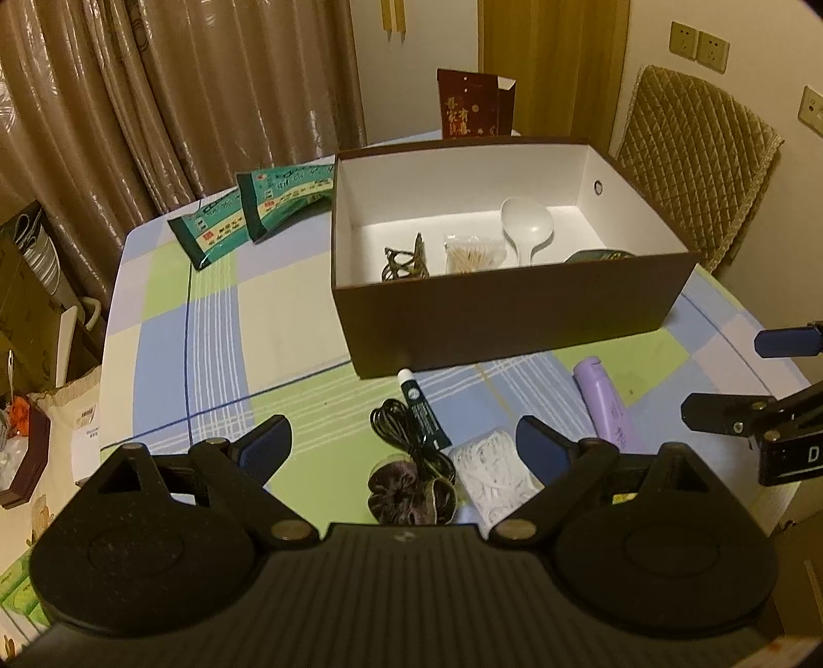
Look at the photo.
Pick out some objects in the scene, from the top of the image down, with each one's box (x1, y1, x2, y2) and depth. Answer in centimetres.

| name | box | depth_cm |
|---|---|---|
| brown box | [437, 69, 516, 138] | 52.3 |
| brown box | [331, 137, 697, 378] | 27.8 |
| green snack packet | [237, 164, 334, 243] | 52.2 |
| green snack packet | [169, 190, 249, 271] | 50.6 |
| white plastic spoon | [501, 197, 554, 266] | 46.4 |
| clear plastic packet | [444, 235, 507, 274] | 42.7 |
| purple tube | [573, 357, 643, 453] | 28.9 |
| black coiled cable | [370, 398, 456, 484] | 30.8 |
| clear plastic packet | [449, 429, 540, 537] | 26.8 |
| dark brown scrunchie | [368, 454, 457, 526] | 25.8 |

